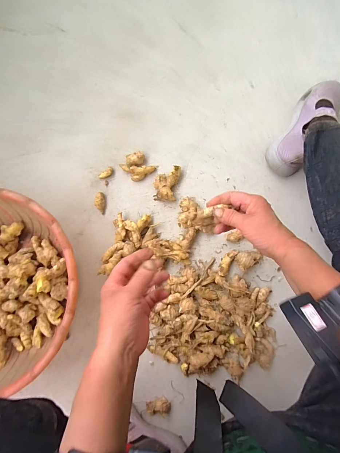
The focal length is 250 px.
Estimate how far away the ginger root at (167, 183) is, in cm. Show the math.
Edge pixels: (174, 165), (165, 201)
True size ≈ 8.7 cm
Apparent size = √((174 − 165)² + (201 − 165)²) = 37 px
Distance = focal length × true size / apparent size = 250 × 8.7 / 37 = 58.8 cm
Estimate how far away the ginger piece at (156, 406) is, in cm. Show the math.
Edge pixels: (145, 406), (171, 406)
True size ≈ 5.0 cm
Apparent size = 171 − 145 = 26 px
Distance = focal length × true size / apparent size = 250 × 5.0 / 26 = 48.1 cm
